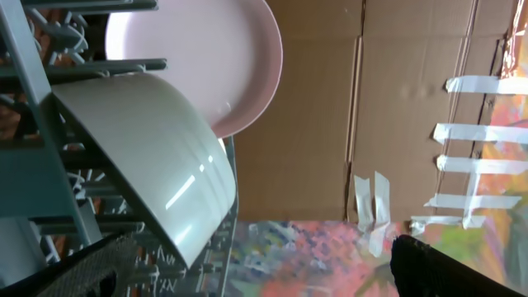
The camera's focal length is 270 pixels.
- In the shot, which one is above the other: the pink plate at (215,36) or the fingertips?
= the pink plate at (215,36)
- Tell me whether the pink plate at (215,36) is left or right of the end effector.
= left
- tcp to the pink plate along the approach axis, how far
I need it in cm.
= 26
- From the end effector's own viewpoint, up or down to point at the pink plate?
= up
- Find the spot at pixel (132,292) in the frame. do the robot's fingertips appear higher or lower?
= higher
